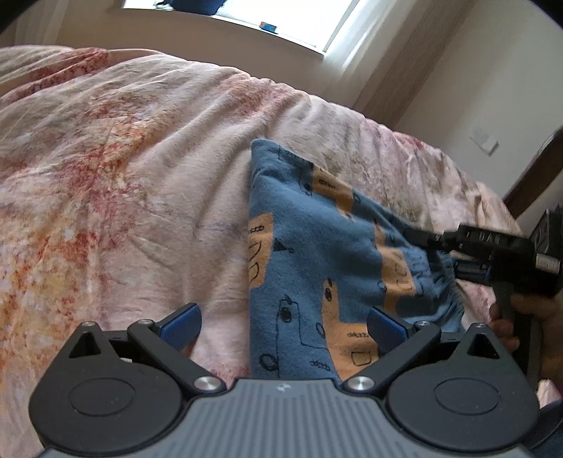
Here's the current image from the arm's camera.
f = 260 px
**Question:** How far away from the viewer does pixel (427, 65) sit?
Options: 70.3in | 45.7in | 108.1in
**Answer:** 45.7in

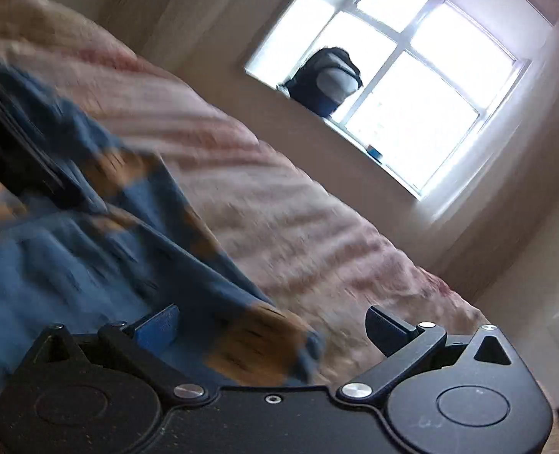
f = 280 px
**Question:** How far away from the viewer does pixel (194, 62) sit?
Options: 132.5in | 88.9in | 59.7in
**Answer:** 59.7in

